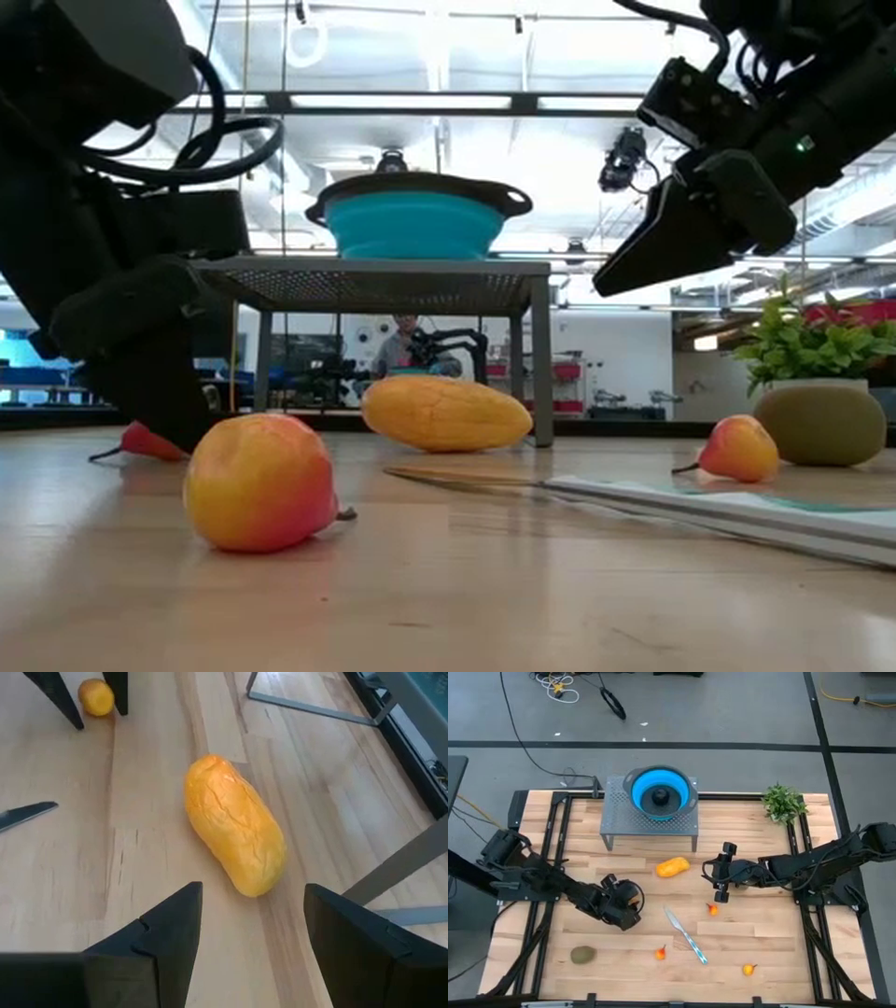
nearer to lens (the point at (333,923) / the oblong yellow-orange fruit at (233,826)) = The point at (333,923).
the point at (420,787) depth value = 40.3cm.
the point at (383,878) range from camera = 18.2cm.
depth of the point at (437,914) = 28.9cm.
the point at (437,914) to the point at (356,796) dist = 15.0cm.
